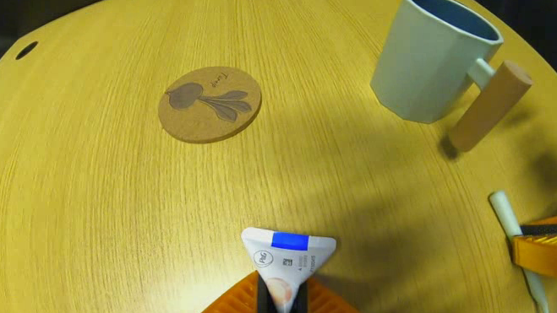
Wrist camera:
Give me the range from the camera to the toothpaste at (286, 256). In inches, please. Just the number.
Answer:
5.0
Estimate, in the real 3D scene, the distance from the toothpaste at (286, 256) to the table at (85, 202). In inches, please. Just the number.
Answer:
5.7
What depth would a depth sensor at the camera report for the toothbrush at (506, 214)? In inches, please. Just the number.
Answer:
5.8
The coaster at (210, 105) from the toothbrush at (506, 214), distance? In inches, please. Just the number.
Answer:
9.8
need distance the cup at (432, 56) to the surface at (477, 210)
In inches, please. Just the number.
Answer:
5.3
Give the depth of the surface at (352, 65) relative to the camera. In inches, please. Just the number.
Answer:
9.6
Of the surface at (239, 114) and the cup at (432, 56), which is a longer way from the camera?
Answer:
surface at (239, 114)
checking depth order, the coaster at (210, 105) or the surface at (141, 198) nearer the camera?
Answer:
surface at (141, 198)
